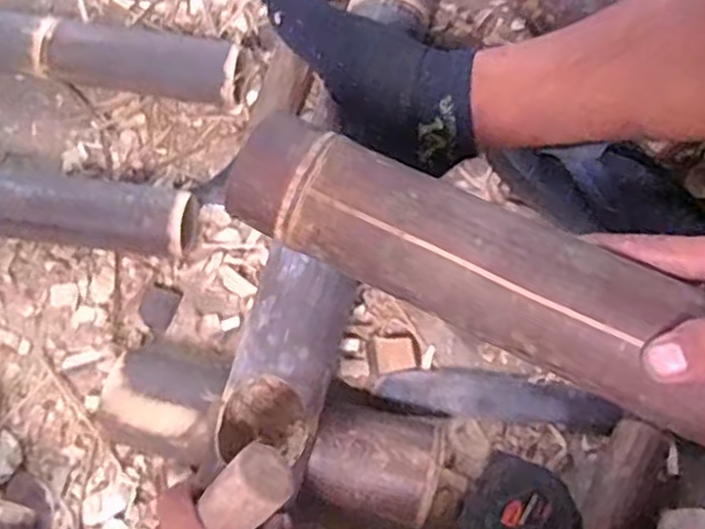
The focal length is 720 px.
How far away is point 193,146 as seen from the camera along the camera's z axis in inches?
28.32

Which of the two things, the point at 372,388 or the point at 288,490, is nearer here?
the point at 288,490

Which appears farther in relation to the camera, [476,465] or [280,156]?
[476,465]

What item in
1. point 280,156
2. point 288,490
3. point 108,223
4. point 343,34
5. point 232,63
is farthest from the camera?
point 232,63

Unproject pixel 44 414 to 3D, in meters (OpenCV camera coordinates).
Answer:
(-0.275, 0.133, 0.625)

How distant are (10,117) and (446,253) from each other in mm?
563

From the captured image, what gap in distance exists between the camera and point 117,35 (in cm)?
68.7

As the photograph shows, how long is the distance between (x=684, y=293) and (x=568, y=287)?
5.3 cm

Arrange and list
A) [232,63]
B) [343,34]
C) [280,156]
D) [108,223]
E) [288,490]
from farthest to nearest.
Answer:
[232,63]
[108,223]
[343,34]
[288,490]
[280,156]

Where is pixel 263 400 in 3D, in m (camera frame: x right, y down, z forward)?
(-0.074, 0.112, 0.590)

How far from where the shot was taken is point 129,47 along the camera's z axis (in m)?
0.69

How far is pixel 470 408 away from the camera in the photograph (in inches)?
24.95

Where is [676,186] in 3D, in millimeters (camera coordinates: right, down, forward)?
(283, -69, 652)

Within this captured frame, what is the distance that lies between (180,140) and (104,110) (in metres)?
0.09

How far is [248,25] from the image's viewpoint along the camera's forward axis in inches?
28.72

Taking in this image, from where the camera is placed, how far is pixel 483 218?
0.37 m

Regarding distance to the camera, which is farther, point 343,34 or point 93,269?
point 93,269

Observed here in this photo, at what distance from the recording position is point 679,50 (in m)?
0.43

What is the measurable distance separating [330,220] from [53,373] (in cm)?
38.7

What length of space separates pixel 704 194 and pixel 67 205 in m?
0.58

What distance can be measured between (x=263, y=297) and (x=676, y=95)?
31.9 centimetres

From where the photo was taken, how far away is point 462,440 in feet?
2.06

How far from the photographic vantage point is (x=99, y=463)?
0.61 metres
